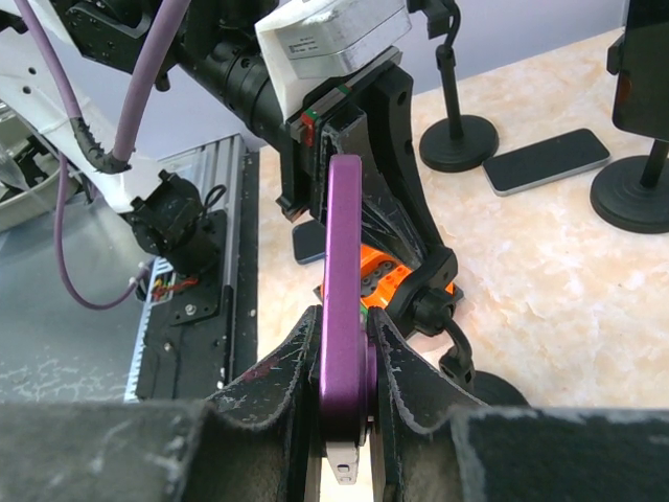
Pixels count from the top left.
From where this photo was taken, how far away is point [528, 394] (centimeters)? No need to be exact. Roughly 40 centimetres.
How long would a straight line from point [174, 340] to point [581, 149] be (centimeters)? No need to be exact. Roughly 57 centimetres.
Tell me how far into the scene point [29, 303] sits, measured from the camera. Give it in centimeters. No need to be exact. Roughly 72 centimetres.
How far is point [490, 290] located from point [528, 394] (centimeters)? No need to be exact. Roughly 12 centimetres.
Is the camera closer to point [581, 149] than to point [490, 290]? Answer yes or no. No.
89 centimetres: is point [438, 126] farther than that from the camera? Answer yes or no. No.
